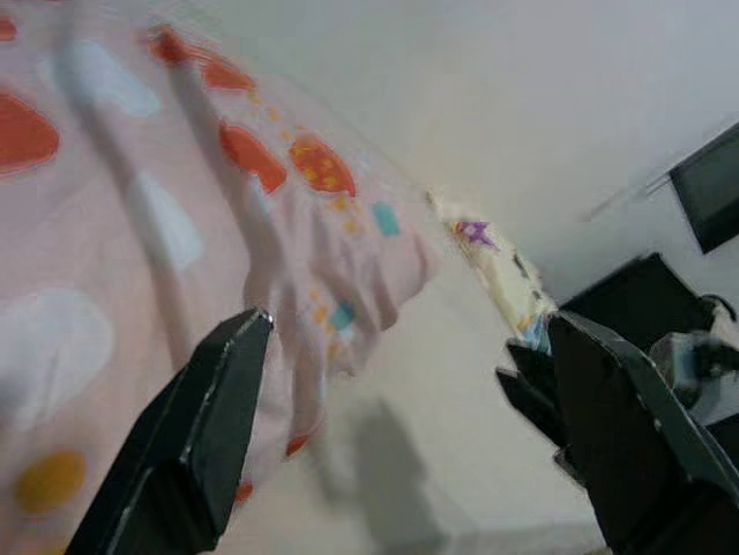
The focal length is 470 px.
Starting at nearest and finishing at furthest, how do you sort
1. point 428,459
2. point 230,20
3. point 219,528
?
point 219,528 < point 428,459 < point 230,20

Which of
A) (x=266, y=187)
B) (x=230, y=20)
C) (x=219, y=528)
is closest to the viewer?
(x=219, y=528)

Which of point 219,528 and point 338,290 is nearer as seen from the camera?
point 219,528

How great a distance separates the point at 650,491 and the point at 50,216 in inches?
7.82

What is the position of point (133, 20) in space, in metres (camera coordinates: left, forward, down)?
(0.158, 0.306, -0.168)

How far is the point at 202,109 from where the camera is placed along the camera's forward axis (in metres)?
0.277

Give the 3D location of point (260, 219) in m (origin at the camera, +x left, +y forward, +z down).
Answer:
(0.061, 0.251, -0.030)

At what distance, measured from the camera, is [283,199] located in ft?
0.914

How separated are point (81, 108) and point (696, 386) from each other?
37.9cm

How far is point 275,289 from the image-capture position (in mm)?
239

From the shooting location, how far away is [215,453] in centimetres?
7.7

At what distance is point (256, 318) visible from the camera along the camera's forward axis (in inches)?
4.09

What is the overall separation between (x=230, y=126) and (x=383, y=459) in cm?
27.4

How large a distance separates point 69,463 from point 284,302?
0.118 metres

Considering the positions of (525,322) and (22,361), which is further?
(525,322)

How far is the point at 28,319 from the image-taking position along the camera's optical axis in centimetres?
15.2

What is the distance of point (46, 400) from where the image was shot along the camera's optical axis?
14.6cm

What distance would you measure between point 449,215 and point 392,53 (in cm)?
44.8

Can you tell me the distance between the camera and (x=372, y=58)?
0.914 meters

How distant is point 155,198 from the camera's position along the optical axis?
0.210 metres

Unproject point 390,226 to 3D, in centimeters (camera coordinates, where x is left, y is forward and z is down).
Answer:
(-1.3, 35.7, -3.8)

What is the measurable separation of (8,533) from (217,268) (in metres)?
0.119

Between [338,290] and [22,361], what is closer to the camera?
[22,361]
